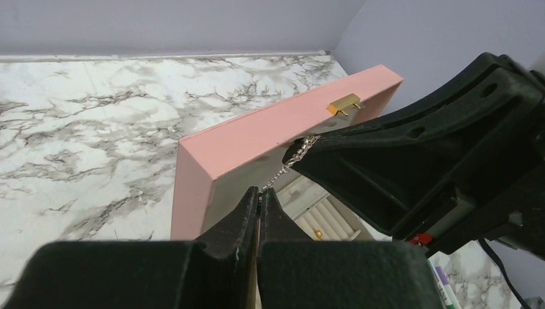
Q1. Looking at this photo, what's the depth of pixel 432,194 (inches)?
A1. 5.5 in

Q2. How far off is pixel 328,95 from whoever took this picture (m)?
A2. 0.200 m

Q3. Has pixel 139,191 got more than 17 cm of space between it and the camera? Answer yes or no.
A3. yes

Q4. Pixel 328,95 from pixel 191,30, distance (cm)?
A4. 38.7 cm

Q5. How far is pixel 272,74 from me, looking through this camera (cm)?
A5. 59.7 cm

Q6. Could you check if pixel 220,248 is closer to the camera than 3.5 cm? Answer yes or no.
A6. no

